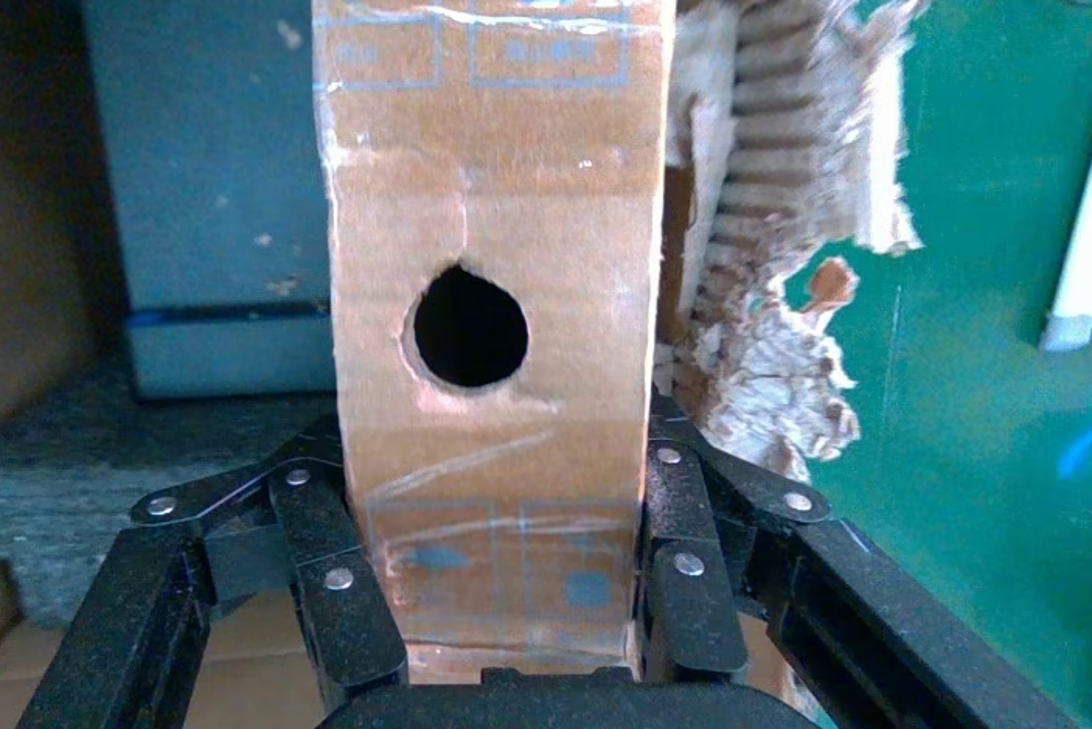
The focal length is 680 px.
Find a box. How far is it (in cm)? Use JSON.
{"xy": [493, 83], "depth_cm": 9.2}
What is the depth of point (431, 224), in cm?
9.8
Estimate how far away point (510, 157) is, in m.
0.095
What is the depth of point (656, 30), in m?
0.090
